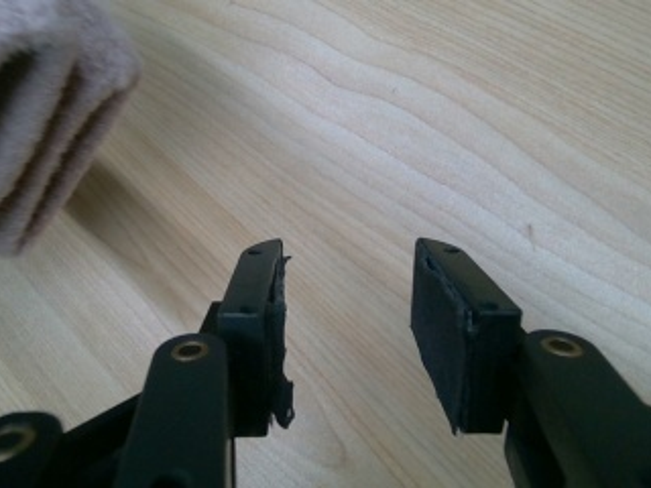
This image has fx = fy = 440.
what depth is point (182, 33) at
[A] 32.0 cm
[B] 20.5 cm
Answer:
[B] 20.5 cm
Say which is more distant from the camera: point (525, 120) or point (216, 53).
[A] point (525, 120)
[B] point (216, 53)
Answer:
[B] point (216, 53)
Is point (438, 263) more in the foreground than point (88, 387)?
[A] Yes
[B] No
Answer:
[A] Yes
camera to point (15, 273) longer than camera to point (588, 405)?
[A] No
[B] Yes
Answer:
[B] Yes
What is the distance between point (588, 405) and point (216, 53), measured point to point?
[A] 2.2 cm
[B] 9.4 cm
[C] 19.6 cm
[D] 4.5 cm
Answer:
[C] 19.6 cm
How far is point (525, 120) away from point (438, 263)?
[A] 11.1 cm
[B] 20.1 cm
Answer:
[A] 11.1 cm
